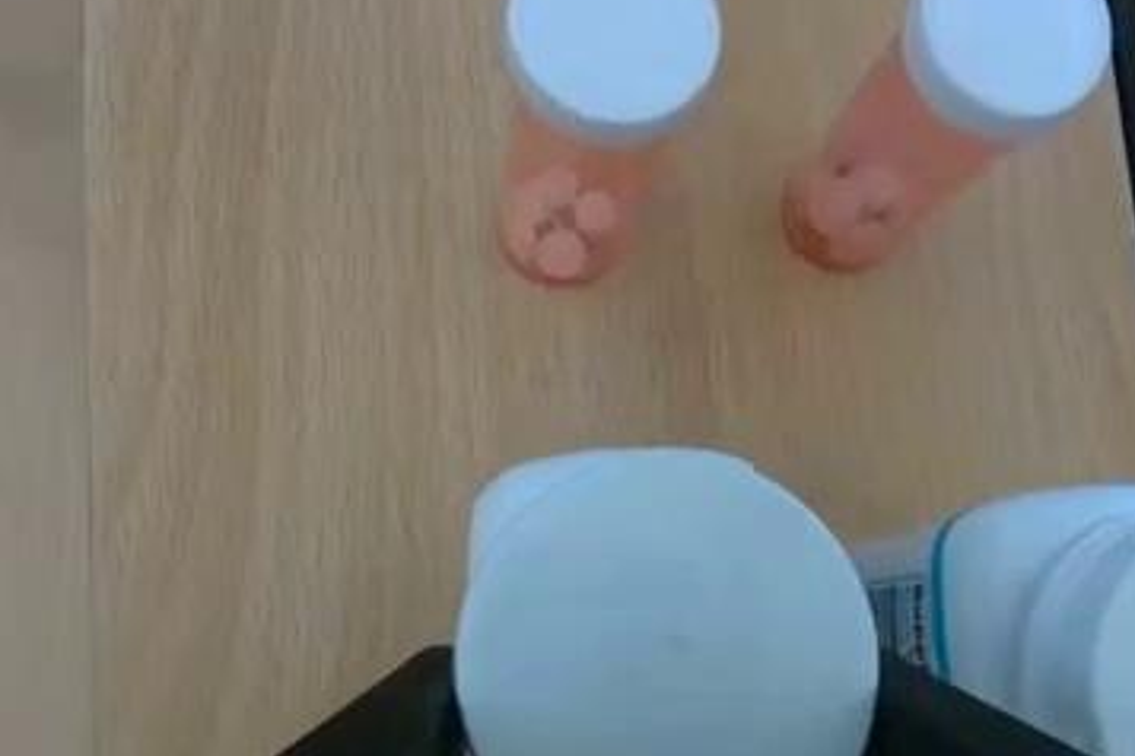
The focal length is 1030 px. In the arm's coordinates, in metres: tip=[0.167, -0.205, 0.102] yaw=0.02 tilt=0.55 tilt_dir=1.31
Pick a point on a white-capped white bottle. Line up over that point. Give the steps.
White-capped white bottle: pixel (666, 665)
Spot straight below the gripper: (654, 710)
Offset right in the image ≈ -0.004 m
Offset up in the image ≈ 0.003 m
Image right, in the arm's axes = (cos(yaw), sin(yaw)) = (cos(0.02), sin(0.02)) = (1.000, 0.020)
Image up, in the arm's axes = (-sin(yaw), cos(yaw)) = (-0.020, 1.000)
Move = offset right · image right + offset up · image up = -0.004 · (1.000, 0.020) + 0.003 · (-0.020, 1.000) = (-0.004, 0.003) m
Target = tip + move = (0.167, -0.205) + (-0.004, 0.003) = (0.163, -0.202) m
Distance to move = √((-0.004)² + 0.003²) = 0.005 m
Lined up to begin with (within 0.02 m)? 0.005 < 0.02, so yes
